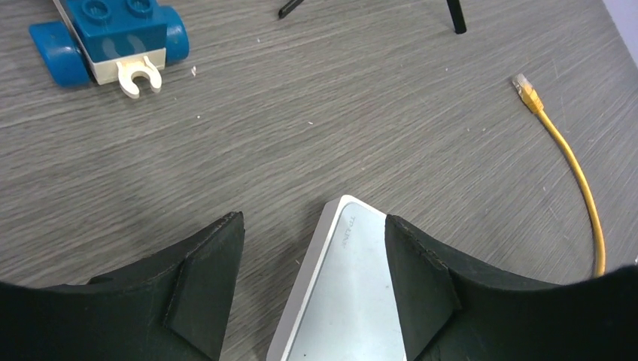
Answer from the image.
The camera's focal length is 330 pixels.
Operator: Which sits closer to the camera, pixel [416, 113] or pixel [23, 97], in this frame?
[A] pixel [416, 113]
[B] pixel [23, 97]
Robot: B
Operator: Which sits closer to the camera, pixel [426, 146] or pixel [483, 295], in this frame?
[A] pixel [426, 146]
[B] pixel [483, 295]
Robot: B
Operator: Which sits closer to the camera, pixel [209, 98] or pixel [356, 76], in this frame?
[A] pixel [209, 98]
[B] pixel [356, 76]
Robot: A
Operator: Is pixel [369, 331] out past 360 millimeters from the camera?
[A] Yes
[B] No
Robot: B
